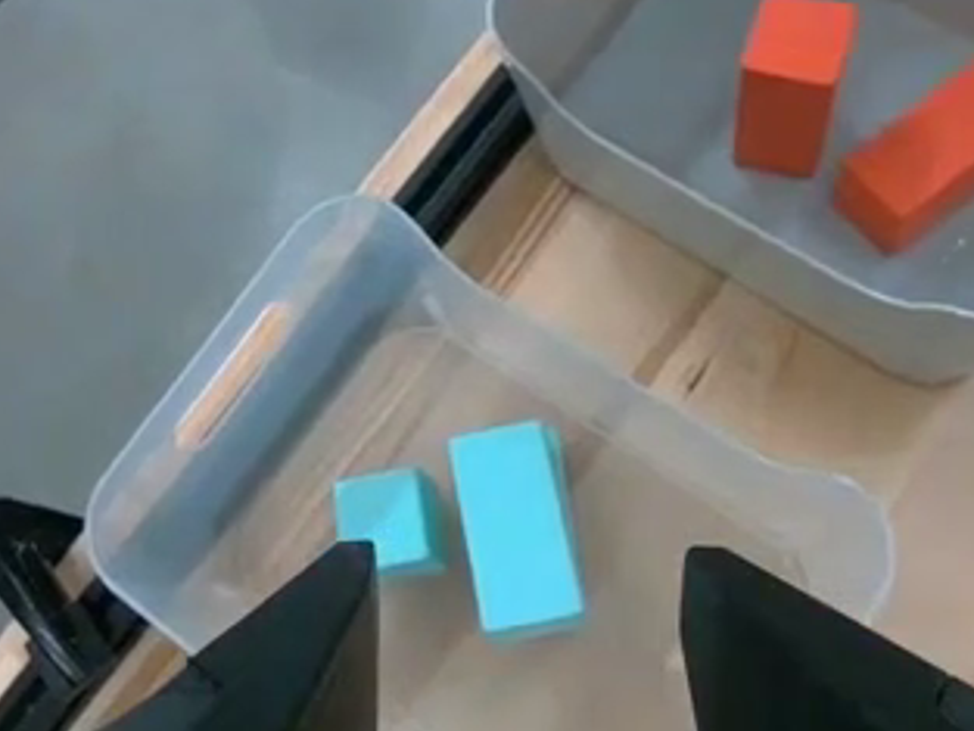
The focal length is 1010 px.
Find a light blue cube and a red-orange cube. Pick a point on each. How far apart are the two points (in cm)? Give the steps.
Light blue cube: pixel (387, 508), depth ≈ 31.9 cm
Red-orange cube: pixel (804, 26), depth ≈ 30.7 cm
Offset across the image ≈ 19.6 cm
Depth offset = 31.9 - 30.7 = 1.2 cm
Straight-line distance = sqrt(offset across the image^2 + depth offset^2) = sqrt(19.6^2 + 1.2^2) = 19.6 cm
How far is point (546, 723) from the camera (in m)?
0.33
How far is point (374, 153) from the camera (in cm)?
138.1
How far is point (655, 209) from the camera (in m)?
0.34
